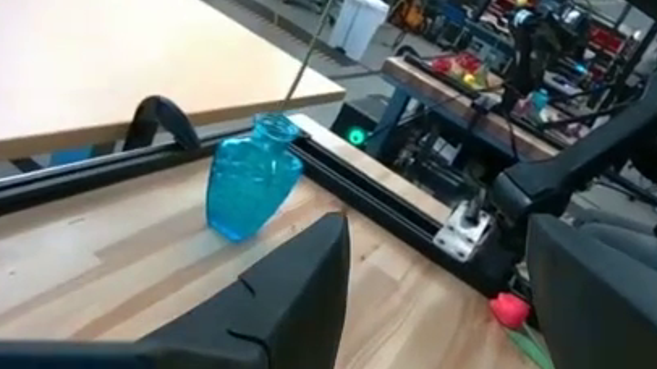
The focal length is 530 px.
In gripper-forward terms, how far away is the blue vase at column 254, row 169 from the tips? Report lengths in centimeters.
37 cm

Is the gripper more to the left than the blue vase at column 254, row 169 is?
no

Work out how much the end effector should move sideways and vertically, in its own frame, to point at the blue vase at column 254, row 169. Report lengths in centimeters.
15 cm left; 13 cm down

